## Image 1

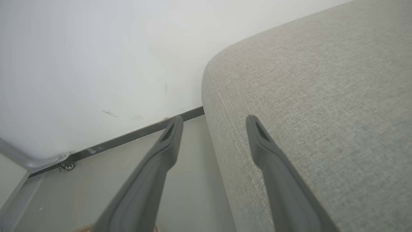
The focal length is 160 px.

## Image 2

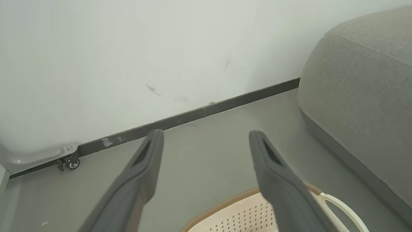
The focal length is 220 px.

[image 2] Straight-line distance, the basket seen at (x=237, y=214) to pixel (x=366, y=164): 0.314 m.
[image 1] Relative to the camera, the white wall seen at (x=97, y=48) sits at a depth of 0.523 m.
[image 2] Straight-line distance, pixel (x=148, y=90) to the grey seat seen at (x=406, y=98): 0.641 m.
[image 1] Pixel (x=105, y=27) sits 0.491 m from the camera.
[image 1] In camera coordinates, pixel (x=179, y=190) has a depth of 0.519 m.
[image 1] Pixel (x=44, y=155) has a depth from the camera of 0.744 m.
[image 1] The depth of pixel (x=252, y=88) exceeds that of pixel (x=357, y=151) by 0.096 m.
